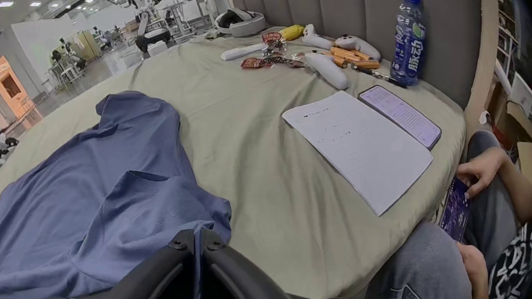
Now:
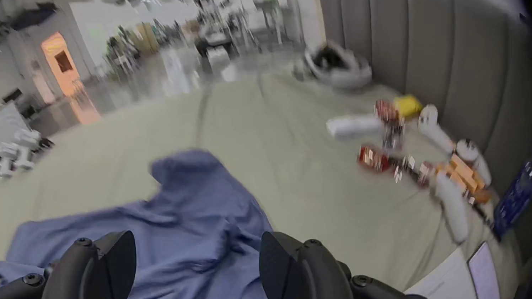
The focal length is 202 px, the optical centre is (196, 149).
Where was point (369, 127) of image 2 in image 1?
[254, 49]
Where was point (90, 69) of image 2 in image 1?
[38, 86]
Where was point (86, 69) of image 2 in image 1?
[34, 87]
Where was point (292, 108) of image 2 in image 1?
[199, 56]
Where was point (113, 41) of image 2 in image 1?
[56, 54]
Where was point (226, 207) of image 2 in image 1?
[146, 111]
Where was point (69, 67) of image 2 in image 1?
[17, 90]
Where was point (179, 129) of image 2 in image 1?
[117, 90]
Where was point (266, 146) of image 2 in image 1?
[176, 78]
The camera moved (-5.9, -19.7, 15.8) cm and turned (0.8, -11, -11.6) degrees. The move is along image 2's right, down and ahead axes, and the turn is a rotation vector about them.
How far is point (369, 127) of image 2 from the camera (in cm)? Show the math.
Same point in image 1: (254, 49)
Lens distortion: too large to triangulate
Depth ≈ 35.5 cm
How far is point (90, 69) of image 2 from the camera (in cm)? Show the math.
Same point in image 1: (38, 86)
Lens distortion: too large to triangulate
Depth ≈ 616.5 cm
